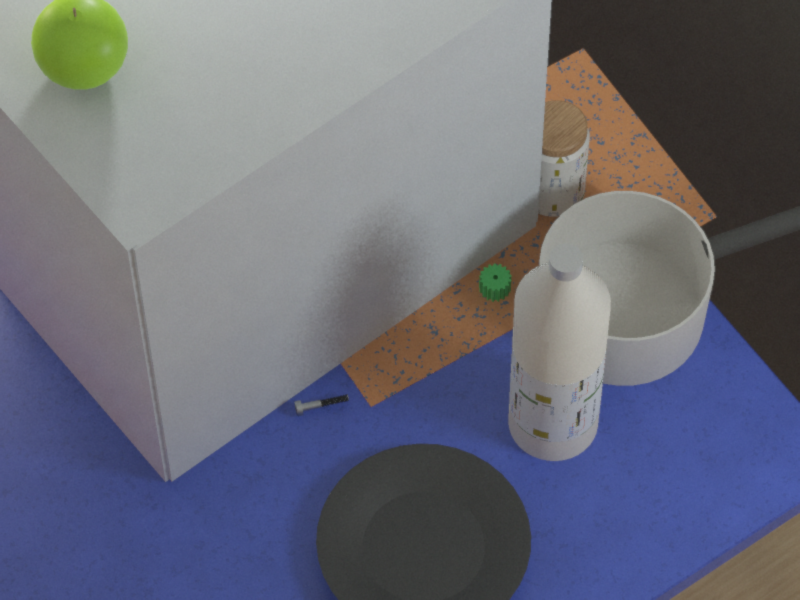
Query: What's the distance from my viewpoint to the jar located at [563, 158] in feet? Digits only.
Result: 9.8
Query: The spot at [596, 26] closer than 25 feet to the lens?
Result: yep
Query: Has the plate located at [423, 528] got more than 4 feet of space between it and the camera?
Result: yep
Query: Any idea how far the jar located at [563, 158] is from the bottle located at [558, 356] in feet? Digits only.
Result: 1.0
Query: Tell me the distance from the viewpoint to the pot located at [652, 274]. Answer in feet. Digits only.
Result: 9.9
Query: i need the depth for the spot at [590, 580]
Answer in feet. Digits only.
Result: 9.4
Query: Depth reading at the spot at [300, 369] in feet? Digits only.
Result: 9.6
